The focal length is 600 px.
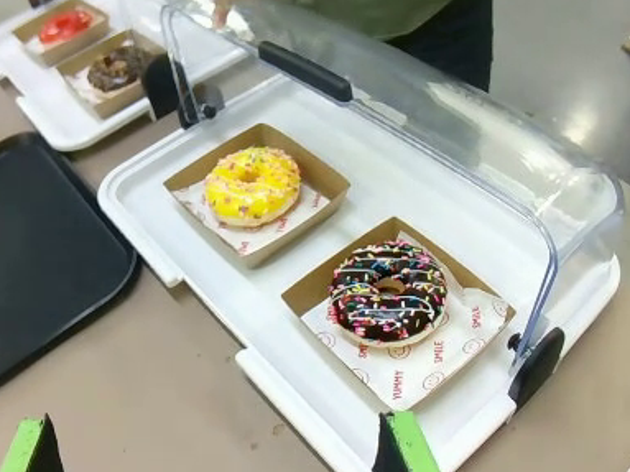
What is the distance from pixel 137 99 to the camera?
72.8 centimetres

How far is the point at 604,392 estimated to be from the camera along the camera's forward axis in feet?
1.342

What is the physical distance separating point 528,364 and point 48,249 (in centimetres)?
48.1

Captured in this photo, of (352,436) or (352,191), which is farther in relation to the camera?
(352,191)

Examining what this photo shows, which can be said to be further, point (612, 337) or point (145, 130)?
point (145, 130)

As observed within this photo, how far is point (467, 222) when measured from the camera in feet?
1.698

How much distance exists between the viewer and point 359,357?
45.6cm

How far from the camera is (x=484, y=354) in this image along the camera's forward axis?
43.7cm

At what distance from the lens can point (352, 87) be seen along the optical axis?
404mm

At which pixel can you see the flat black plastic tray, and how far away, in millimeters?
(0,272), 580 millimeters

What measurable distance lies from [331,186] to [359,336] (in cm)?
17.0

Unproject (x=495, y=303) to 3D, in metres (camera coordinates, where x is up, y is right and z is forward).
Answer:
(-0.051, 0.140, 0.447)

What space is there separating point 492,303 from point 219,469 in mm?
249

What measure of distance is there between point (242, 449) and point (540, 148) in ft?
1.024

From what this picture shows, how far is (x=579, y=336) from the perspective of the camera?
443 mm

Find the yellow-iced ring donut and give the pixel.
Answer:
[252, 181]

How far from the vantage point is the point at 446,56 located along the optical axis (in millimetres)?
774

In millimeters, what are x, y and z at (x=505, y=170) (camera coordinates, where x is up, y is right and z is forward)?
(40, 117, 352)
